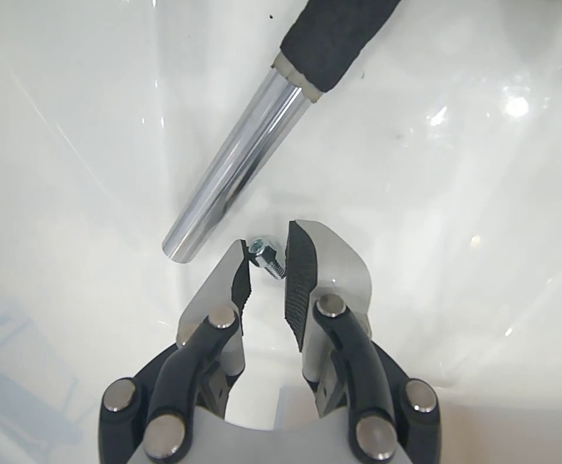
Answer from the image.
I want to know how far point (34, 278) is from the camera. Answer: 187mm.
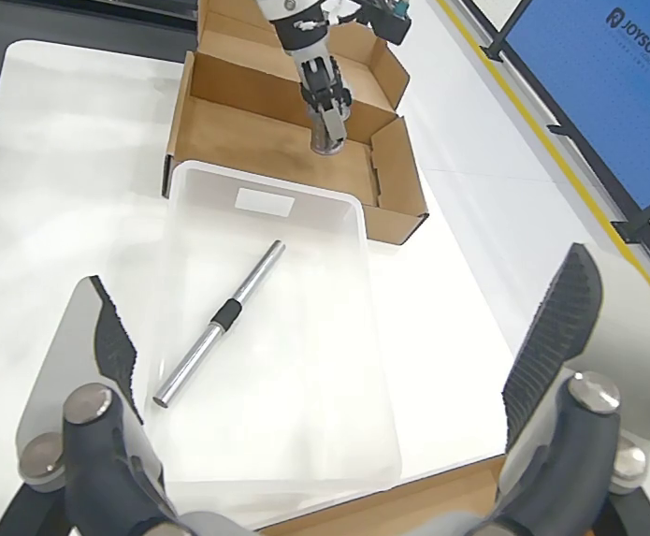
I want to know how far point (580, 224) is from the camera. Answer: 1846mm.
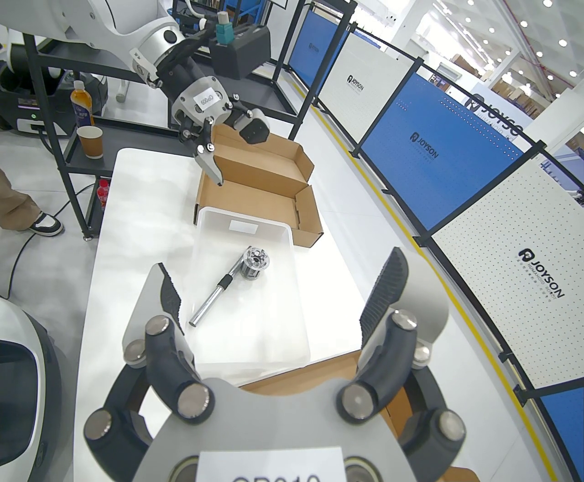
I want to know how far point (242, 299) is from the camera. Answer: 437mm.
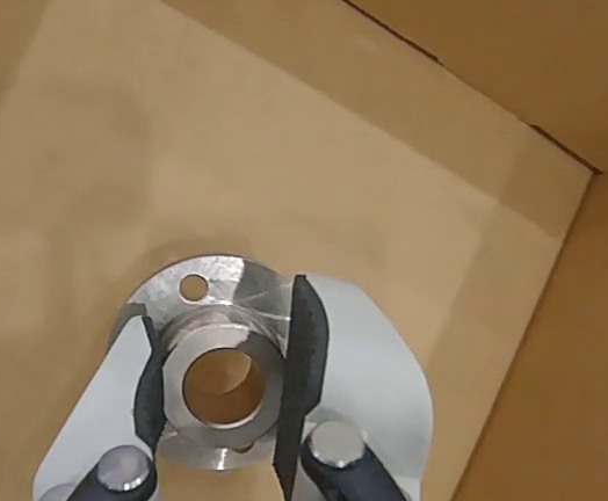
I want to know how far point (363, 36) is from the camera. Answer: 182mm.
